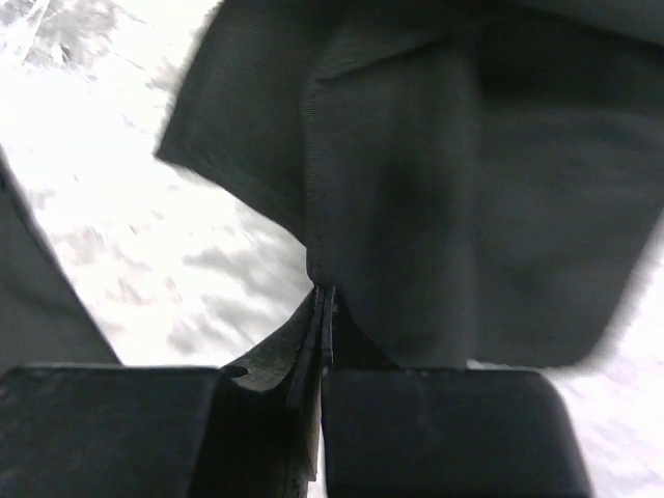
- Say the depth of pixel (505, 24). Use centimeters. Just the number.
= 14
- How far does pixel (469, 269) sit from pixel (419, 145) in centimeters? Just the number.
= 6
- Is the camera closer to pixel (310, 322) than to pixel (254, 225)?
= Yep
